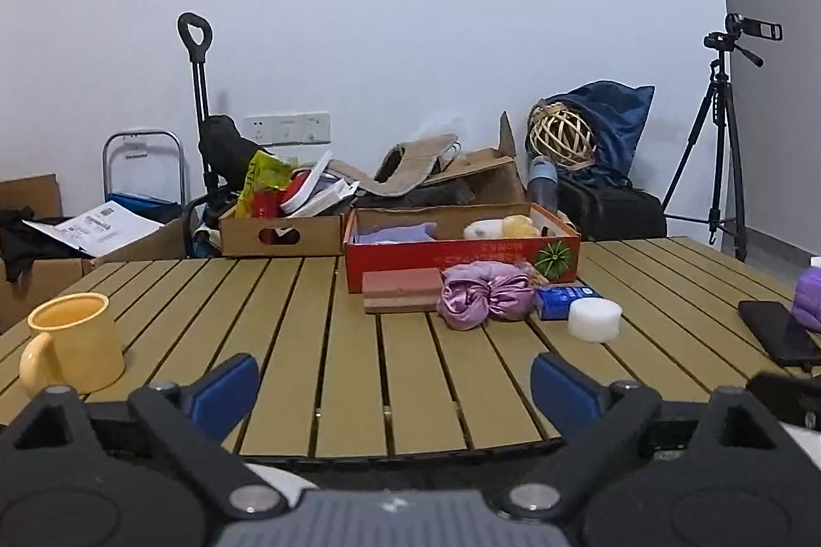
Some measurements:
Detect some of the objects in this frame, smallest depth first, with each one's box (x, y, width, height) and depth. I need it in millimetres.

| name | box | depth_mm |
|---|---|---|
| yellow mug | [19, 293, 106, 103] | 379 |
| blue box | [536, 286, 65, 34] | 541 |
| purple satin scrunchie | [437, 261, 98, 70] | 549 |
| brown rectangular block | [363, 294, 75, 20] | 579 |
| red cardboard box | [343, 202, 237, 91] | 636 |
| green succulent plant | [533, 241, 41, 40] | 647 |
| black tripod | [662, 30, 101, 231] | 1082 |
| woven rattan ball | [528, 103, 68, 66] | 1235 |

